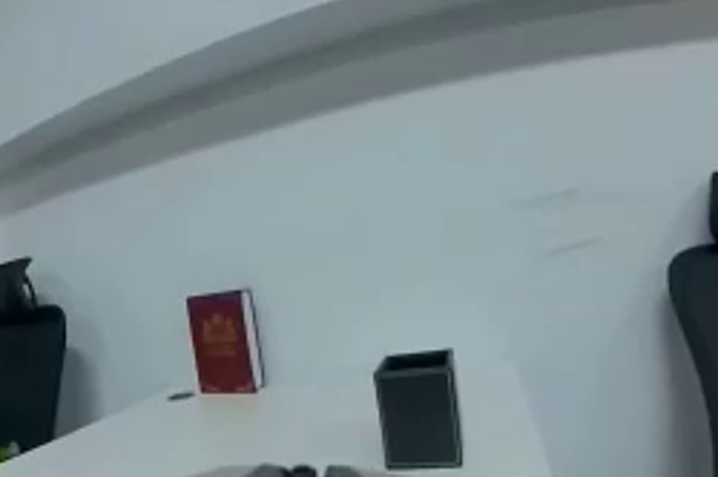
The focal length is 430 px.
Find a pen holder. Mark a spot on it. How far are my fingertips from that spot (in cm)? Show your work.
Where the fingertips would meet: pixel (281, 455), depth ≈ 10.7 cm
Pen holder: pixel (420, 406), depth ≈ 44.3 cm
Ahead = object depth - fingertip depth = 44.3 - 10.7 = 33.6 cm
Right of the fingertips ≈ 12.7 cm
Down from the fingertips ≈ 11.3 cm
Total distance = sqrt(ahead^2 + right^2 + down^2) = sqrt(33.6^2 + 12.7^2 + 11.3^2) = 37.7 cm
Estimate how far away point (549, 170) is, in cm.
75.2
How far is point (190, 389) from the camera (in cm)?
101.9
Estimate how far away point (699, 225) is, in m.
0.656
